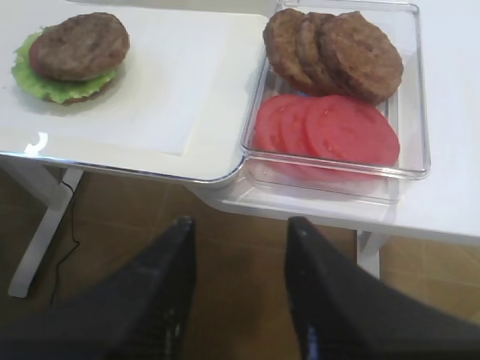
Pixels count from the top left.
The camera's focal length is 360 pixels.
### How far away along the pointing direction is the brown patty seen at <362, 60> from the gripper fingertips? I need it in centimeters. Reply in plain English.
Around 22.5 centimeters to go.

### The frilly green lettuce within 20 centimeters of the fingers' ends?
No.

### What is the vertical displacement of the brown patty seen at <362, 60> from the gripper axis in the tool frame? I need it in centimeters. Reply in plain English.
Around 3.8 centimeters up, I think.

### Tell me the sideways offset of the brown patty seen at <362, 60> relative to the end effector. I need it in centimeters. Reply in plain English.
It's 10.6 centimeters to the right.

